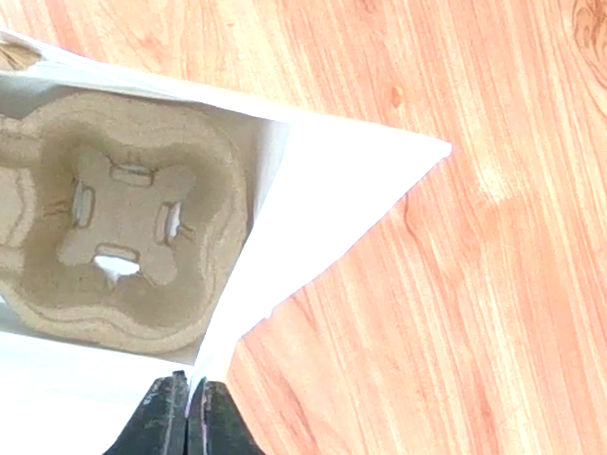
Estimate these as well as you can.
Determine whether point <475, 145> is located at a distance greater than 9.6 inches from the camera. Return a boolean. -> True
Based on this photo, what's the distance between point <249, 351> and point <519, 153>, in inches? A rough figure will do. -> 6 inches.
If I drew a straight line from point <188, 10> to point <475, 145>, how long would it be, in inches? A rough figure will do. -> 6 inches.
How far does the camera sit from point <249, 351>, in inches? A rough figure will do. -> 16 inches.
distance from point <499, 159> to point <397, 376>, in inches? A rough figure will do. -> 5 inches.
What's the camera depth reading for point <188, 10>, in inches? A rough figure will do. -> 15 inches.
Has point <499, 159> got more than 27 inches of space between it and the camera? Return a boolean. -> False
